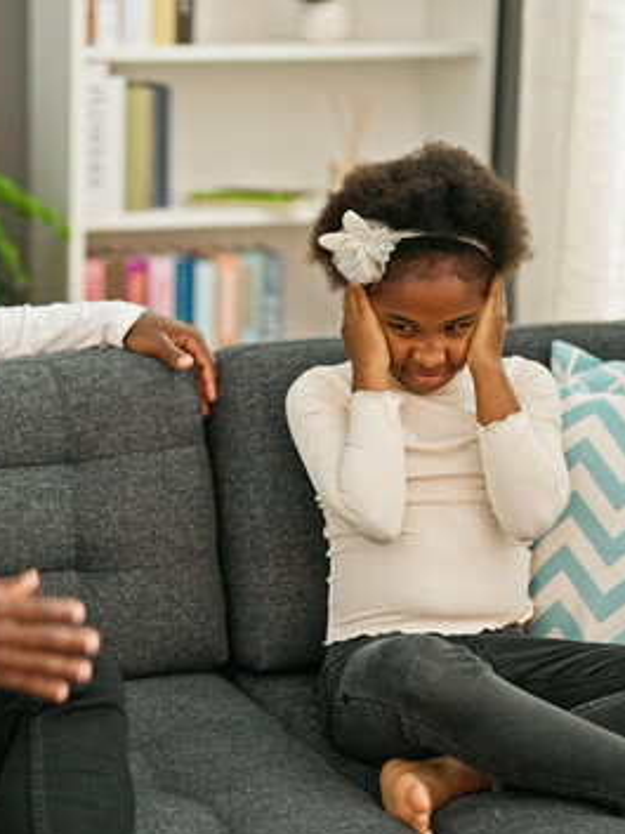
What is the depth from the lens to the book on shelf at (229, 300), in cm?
384.6
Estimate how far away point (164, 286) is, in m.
3.790
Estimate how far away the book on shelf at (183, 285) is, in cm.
381.6
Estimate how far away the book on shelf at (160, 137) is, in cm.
379.5
